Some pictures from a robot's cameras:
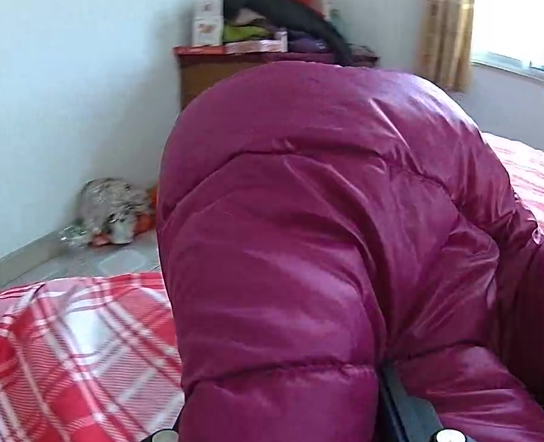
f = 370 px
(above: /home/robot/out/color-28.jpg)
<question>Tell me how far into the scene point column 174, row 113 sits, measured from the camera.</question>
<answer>About 6.2 ft.</answer>
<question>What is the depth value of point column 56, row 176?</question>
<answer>About 4.8 ft.</answer>
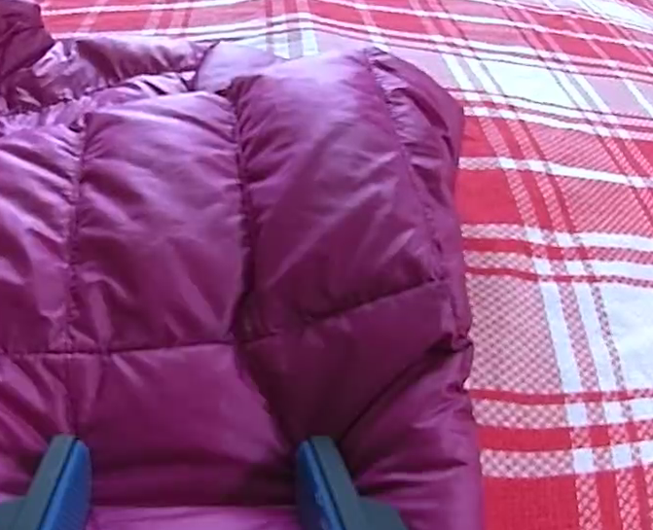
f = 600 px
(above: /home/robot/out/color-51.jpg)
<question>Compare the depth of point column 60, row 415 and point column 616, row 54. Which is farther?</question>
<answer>Point column 616, row 54.</answer>
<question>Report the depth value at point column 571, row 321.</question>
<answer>About 0.6 ft.</answer>
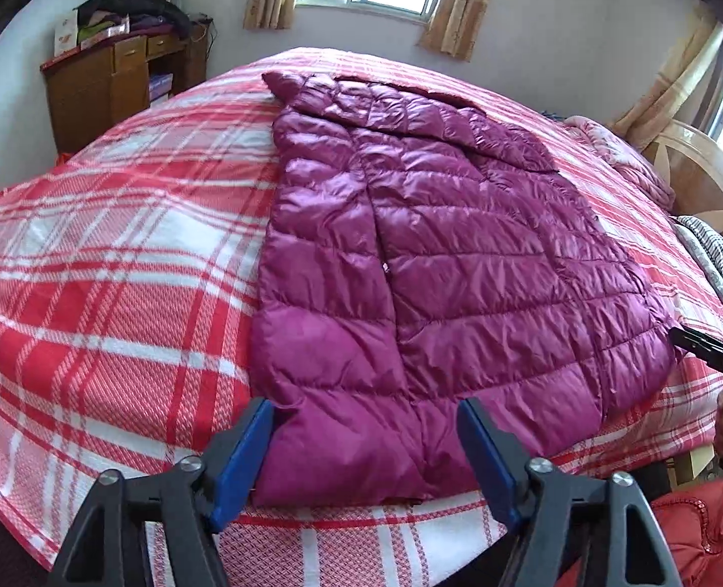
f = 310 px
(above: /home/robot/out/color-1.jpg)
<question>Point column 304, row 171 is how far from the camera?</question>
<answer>About 0.7 ft.</answer>
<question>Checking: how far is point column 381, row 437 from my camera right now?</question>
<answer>About 0.4 ft.</answer>
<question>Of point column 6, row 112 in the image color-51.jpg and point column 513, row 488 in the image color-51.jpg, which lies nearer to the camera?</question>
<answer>Point column 513, row 488 in the image color-51.jpg.</answer>
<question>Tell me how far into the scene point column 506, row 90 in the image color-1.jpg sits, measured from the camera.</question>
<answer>About 6.1 ft.</answer>
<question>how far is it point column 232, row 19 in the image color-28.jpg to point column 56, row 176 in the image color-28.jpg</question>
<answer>About 3.7 ft.</answer>
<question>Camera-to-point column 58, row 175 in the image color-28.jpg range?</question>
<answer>About 4.9 ft.</answer>
